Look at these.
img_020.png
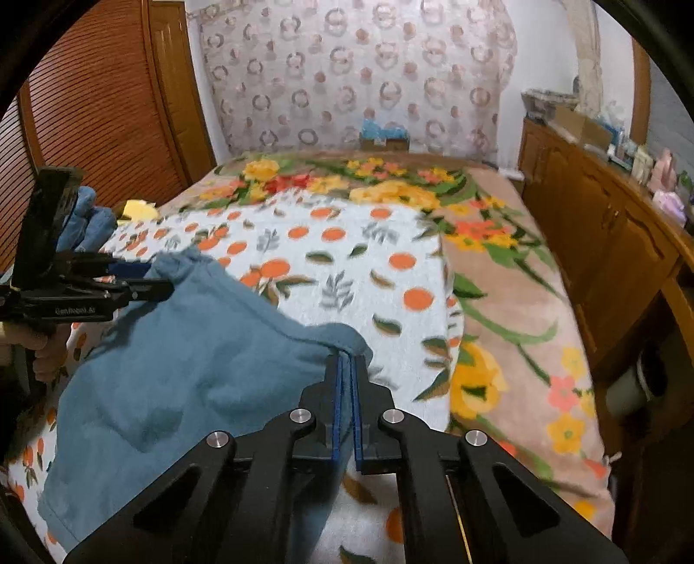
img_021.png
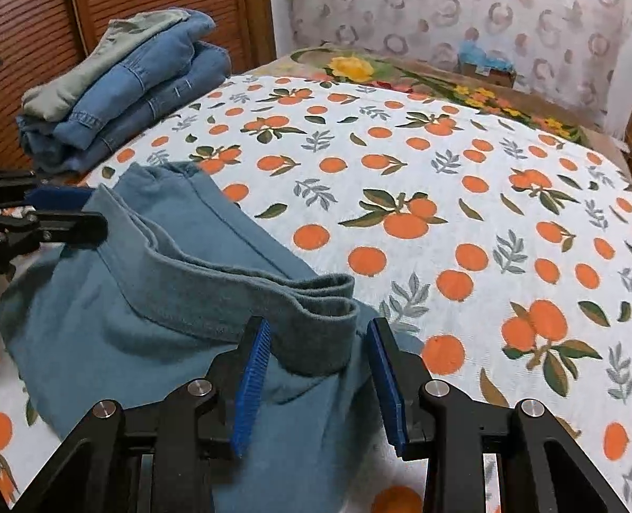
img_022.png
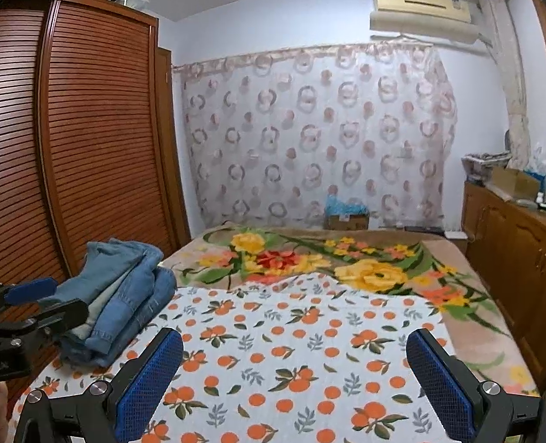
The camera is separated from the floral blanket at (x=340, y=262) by 1.23 m.
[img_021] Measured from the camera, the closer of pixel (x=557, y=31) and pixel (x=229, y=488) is pixel (x=229, y=488).
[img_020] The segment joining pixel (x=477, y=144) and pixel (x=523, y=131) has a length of 0.39 m.
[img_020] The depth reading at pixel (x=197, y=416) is 0.13 m.
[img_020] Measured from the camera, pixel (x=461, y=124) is 1.43 m away.
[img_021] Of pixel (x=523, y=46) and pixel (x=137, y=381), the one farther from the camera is pixel (x=523, y=46).
